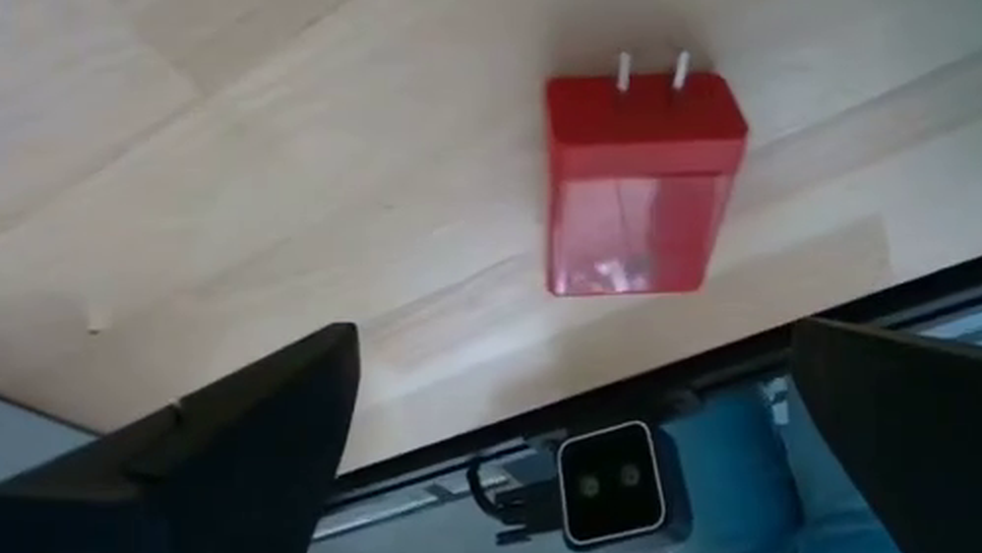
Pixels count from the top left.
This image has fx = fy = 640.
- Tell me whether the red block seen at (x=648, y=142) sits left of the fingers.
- No
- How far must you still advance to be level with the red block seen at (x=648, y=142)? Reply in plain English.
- Along where the gripper points, the separation between its tips and the red block seen at (x=648, y=142) is 4.5 cm.
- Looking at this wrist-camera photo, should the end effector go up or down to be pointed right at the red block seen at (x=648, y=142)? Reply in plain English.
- For pointing at the red block seen at (x=648, y=142), the required shift in the wrist image is up.
